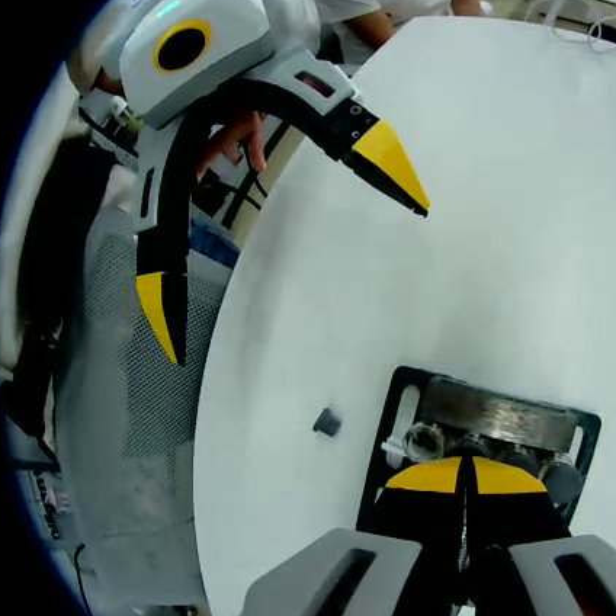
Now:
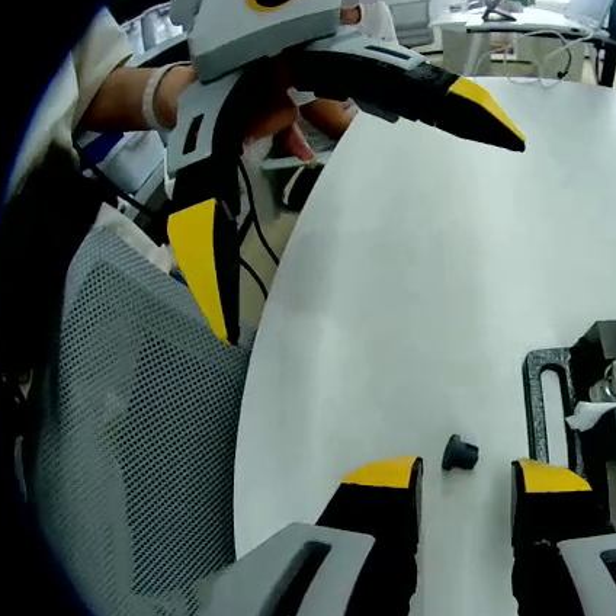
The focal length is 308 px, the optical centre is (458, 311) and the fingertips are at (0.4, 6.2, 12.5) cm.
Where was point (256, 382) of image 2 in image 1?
[225, 322]
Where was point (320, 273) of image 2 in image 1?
[287, 234]
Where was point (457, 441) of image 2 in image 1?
[327, 414]
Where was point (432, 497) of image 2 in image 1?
[308, 444]
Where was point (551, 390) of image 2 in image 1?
[407, 402]
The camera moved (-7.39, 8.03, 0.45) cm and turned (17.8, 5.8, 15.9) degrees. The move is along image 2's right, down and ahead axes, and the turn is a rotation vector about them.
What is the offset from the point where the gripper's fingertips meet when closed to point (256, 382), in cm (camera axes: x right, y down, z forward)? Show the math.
Same point in image 1: (225, 322)
Lens distortion: too large to triangulate
Depth by eye ≈ 16.6 cm
Right of the camera ≈ -13.2 cm
Down from the camera ≈ 4.6 cm
Offset = (right, down, depth) − fingertips = (-13.2, 4.6, 16.6) − (0.4, 6.2, 12.5) = (-13.6, -1.6, 4.1) cm
Between the fingers? no
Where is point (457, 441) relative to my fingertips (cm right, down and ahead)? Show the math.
Same point in image 1: (327, 414)
Lens distortion: too large to triangulate
Depth by eye ≈ 13.6 cm
Right of the camera ≈ -0.1 cm
Down from the camera ≈ 6.1 cm
Offset = (right, down, depth) − fingertips = (-0.1, 6.1, 13.6) − (0.4, 6.2, 12.5) = (-0.5, -0.1, 1.1) cm
Between the fingers? maybe
